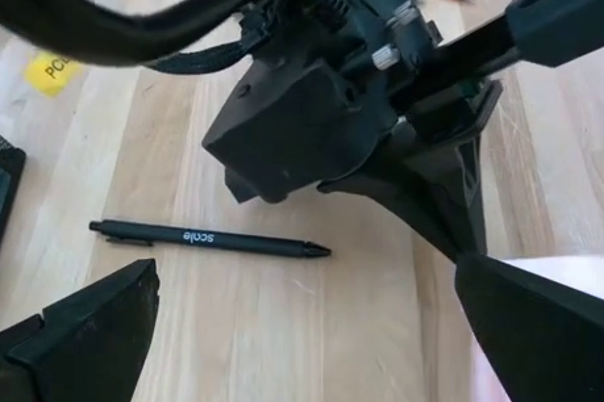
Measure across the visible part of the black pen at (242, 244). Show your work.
Real size ≈ 14.5 cm
Opposite edges: (90, 228), (329, 254)
Apparent size = √((329 − 90)² + (254 − 228)²) = 240 px
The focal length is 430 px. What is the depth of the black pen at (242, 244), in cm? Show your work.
Distance from the camera = focal length × real size ÷ apparent size = 430 × 14.5 ÷ 240 = 26.0 cm
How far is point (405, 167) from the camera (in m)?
0.179
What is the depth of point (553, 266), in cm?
20.8
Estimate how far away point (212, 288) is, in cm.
23.5
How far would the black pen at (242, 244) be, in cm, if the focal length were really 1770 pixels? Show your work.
Distance from the camera = focal length × real size ÷ apparent size = 1770 × 14.5 ÷ 240 = 106.9 cm
